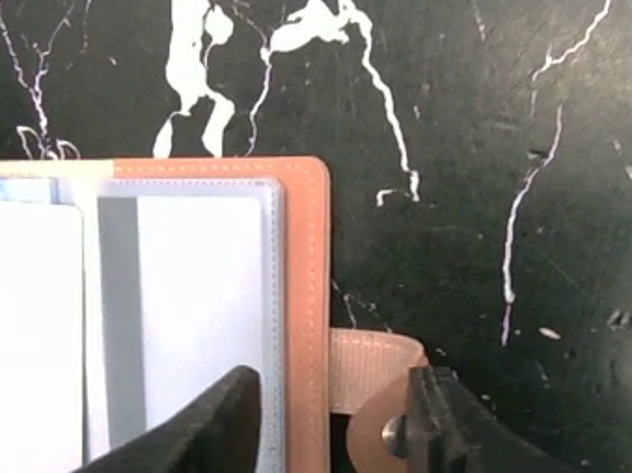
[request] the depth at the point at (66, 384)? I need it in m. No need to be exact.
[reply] around 0.20 m
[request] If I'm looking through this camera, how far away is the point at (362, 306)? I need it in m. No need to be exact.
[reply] around 0.18 m
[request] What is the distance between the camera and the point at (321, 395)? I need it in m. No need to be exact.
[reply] around 0.18 m
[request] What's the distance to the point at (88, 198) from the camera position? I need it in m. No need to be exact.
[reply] around 0.19 m
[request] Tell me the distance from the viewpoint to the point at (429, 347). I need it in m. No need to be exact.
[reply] around 0.17 m
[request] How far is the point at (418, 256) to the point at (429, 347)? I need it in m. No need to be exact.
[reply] around 0.02 m
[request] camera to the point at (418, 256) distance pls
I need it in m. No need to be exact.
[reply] around 0.17 m
